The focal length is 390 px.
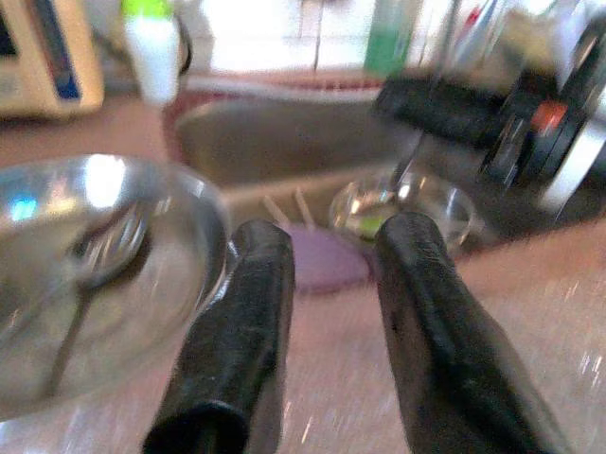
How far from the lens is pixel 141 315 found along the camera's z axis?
0.20m

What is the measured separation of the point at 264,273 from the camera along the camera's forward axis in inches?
2.93

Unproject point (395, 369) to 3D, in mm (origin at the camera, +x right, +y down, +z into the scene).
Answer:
(19, 31, 82)

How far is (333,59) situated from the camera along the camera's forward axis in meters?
0.57

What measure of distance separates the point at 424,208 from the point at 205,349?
443mm

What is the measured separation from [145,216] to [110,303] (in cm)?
6.3

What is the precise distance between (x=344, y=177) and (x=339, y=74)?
15.0 cm

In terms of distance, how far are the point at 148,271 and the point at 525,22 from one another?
549 millimetres

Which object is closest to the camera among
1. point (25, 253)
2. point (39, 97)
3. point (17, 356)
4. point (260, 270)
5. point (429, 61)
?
point (260, 270)

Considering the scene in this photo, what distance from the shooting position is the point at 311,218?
0.51m

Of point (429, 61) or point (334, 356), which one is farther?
point (429, 61)

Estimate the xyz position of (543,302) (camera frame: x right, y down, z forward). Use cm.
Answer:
(14.8, 4.6, 23.4)

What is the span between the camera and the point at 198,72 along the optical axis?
1.626 feet

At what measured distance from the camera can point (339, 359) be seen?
0.19m

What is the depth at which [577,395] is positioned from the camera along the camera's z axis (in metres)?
0.18

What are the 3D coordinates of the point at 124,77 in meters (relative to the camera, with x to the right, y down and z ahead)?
(-0.211, -0.176, 0.441)

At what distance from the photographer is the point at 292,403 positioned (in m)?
0.17

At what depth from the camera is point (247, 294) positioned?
67 millimetres

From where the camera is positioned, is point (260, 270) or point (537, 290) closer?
point (260, 270)

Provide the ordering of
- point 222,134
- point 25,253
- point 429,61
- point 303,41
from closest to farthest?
point 25,253 < point 222,134 < point 303,41 < point 429,61

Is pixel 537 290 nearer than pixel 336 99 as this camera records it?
Yes

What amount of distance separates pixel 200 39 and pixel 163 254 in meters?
0.36

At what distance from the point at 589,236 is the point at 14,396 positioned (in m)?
0.38
